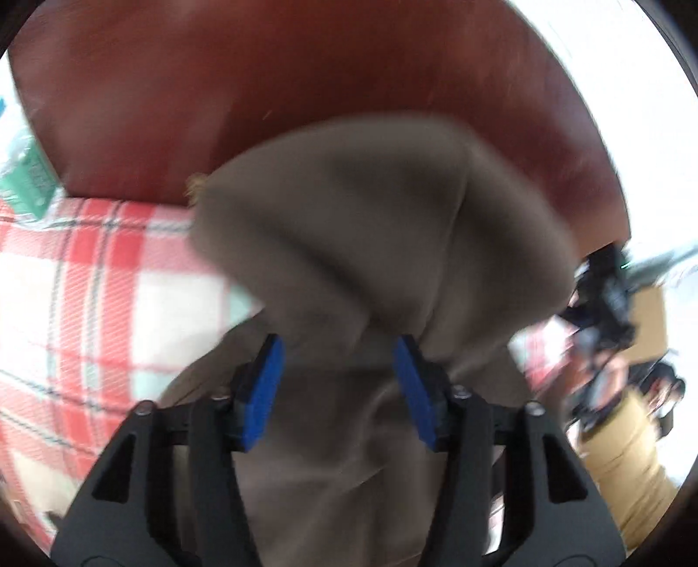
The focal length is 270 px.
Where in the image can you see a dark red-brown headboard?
(306, 79)

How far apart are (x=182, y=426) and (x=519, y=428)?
0.105 metres

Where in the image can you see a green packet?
[26, 175]

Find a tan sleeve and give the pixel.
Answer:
(624, 458)

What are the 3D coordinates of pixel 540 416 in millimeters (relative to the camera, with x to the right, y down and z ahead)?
(62, 41, 64)

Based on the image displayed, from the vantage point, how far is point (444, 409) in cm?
7.3

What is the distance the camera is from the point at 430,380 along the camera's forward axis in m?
0.086

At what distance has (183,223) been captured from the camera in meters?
0.210

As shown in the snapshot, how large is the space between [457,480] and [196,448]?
0.062 metres

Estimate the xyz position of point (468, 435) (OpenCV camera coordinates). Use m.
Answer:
(0.032, 0.039, 0.059)

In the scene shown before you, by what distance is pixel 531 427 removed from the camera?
0.198 feet

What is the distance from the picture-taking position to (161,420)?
0.065m

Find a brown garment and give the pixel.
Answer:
(371, 227)

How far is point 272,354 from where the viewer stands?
0.101 meters

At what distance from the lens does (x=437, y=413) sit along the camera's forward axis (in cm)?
7.2

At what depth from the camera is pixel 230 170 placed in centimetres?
11.9
